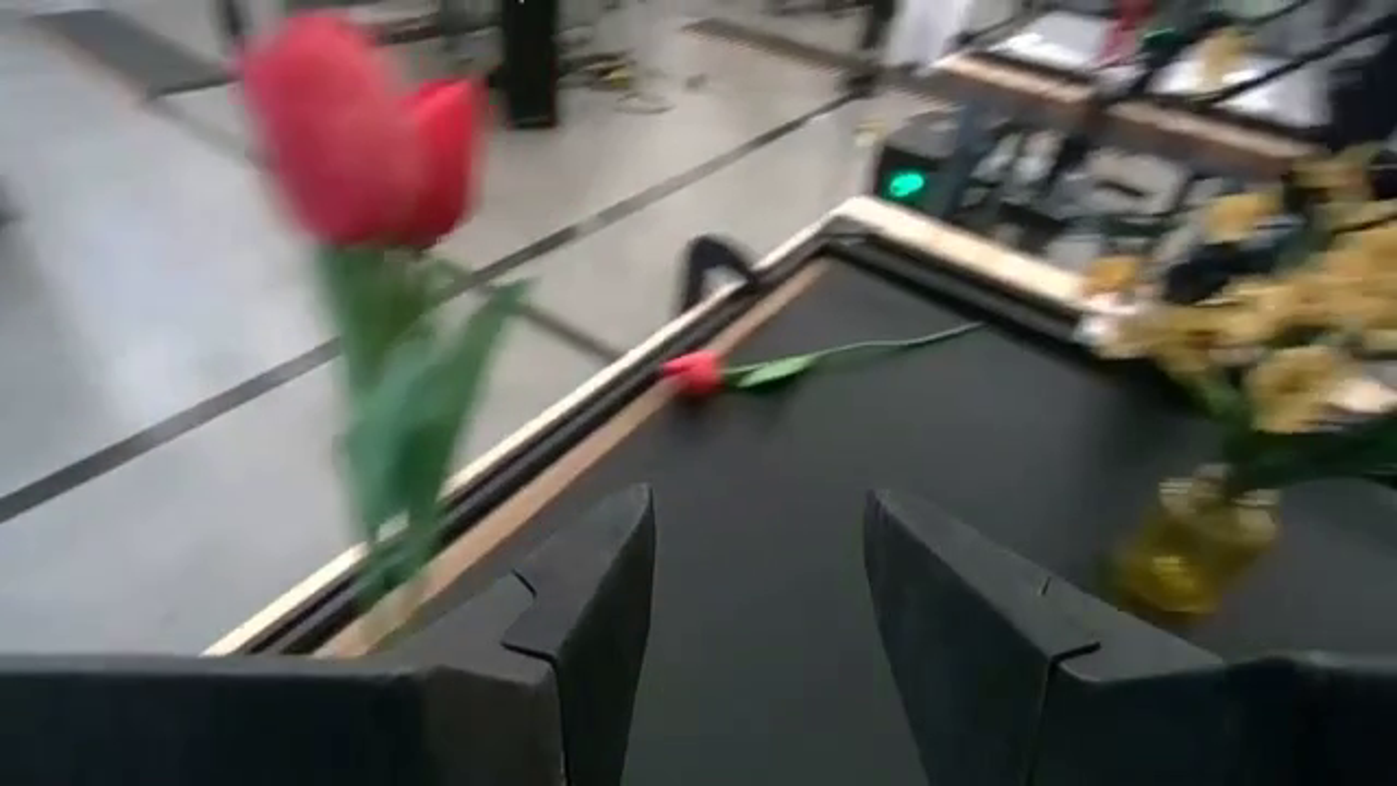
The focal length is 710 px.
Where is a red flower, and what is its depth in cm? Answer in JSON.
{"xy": [448, 101], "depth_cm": 18.5}
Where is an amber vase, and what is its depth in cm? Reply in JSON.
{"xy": [1206, 536], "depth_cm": 43.3}
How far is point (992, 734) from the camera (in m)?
0.07
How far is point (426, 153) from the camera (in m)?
0.18
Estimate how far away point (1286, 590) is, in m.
0.49
